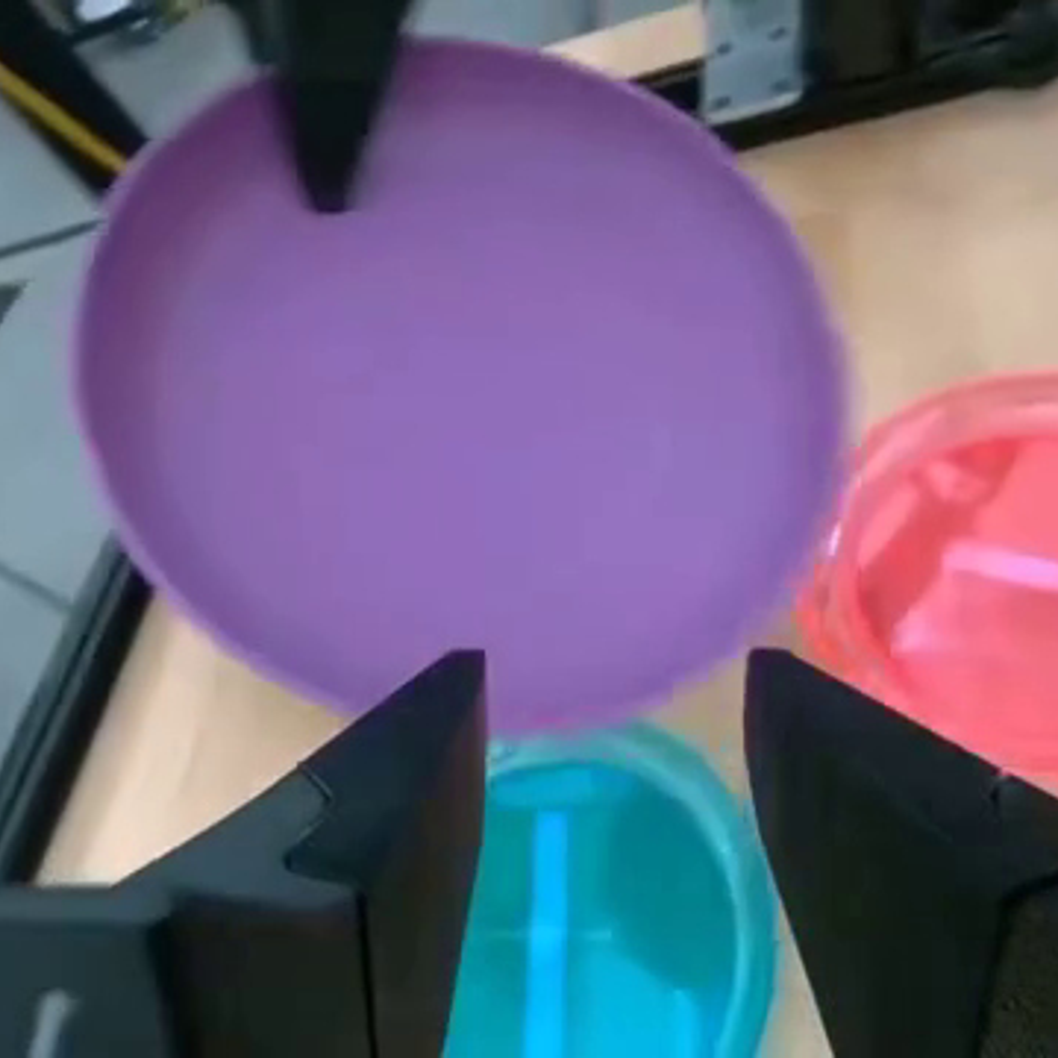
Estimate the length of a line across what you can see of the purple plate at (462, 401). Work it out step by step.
True span ≈ 19.7 cm
Edge pixels: (81, 326), (842, 443)
Span in the image = √((842 - 81)² + (443 - 326)²) = 770 px
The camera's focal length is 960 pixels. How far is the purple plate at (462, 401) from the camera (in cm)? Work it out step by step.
Distance = focal length · true span / span in the image = 960 · 19.7 / 770 = 24.6 cm
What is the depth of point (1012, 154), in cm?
43.2
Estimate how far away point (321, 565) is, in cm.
23.3
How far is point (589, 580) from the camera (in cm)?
24.4
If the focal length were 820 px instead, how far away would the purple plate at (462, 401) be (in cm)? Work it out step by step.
Distance = focal length · true span / span in the image = 820 · 19.7 / 770 = 21.0 cm
